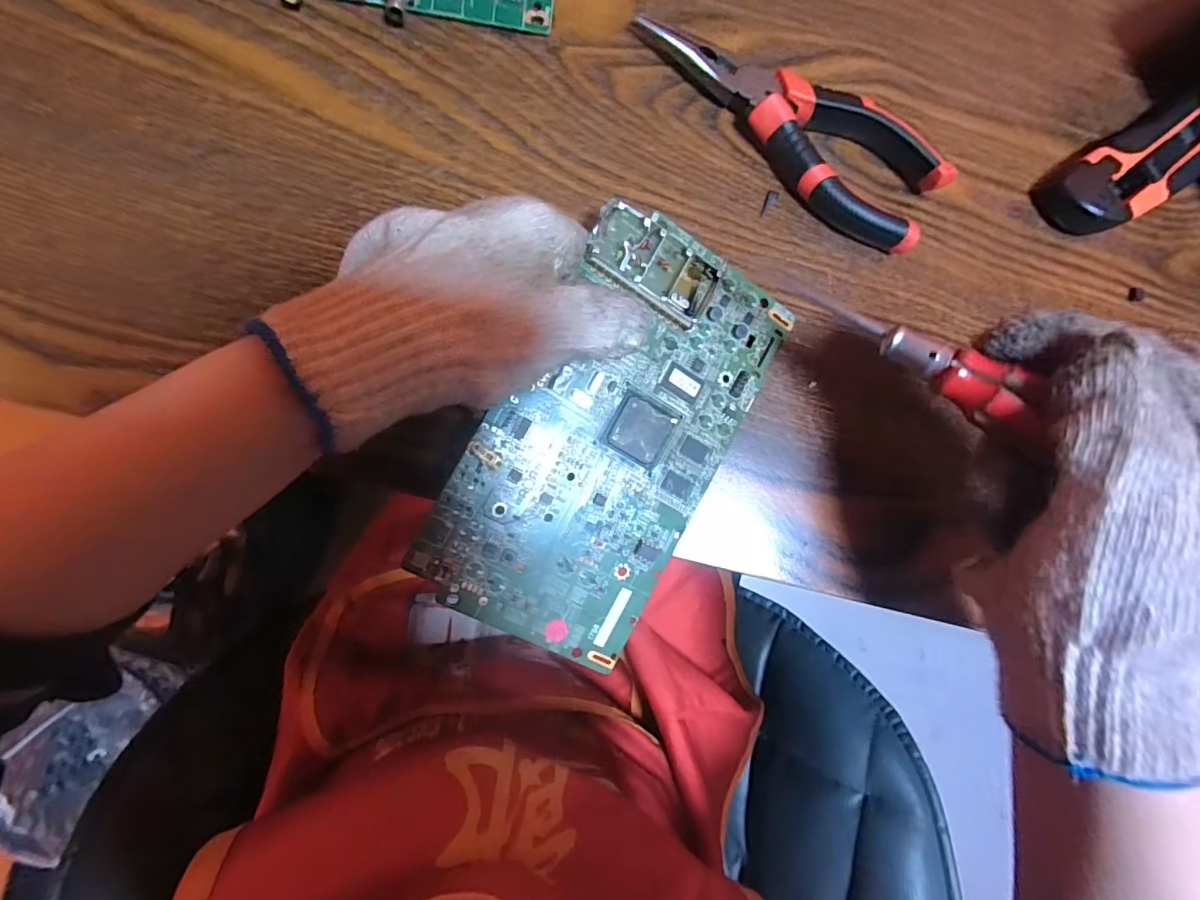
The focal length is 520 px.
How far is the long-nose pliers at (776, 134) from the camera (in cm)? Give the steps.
Edge pixels: (648, 45), (919, 227)
True size parallel to the image plane: about 15.1 cm
Size in the image = sqrt((919 - 648)^2 + (227 - 45)^2) = 326 px
Distance = focal length * true size / size in the image = 520 * 15.1 / 326 = 24.1 cm
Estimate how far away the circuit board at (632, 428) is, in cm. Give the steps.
Edge pixels: (704, 245), (497, 629)
True size parallel to the image plane: about 18.8 cm
Size in the image = sqrt((704 - 497)^2 + (629 - 245)^2) = 436 px
Distance = focal length * true size / size in the image = 520 * 18.8 / 436 = 22.4 cm
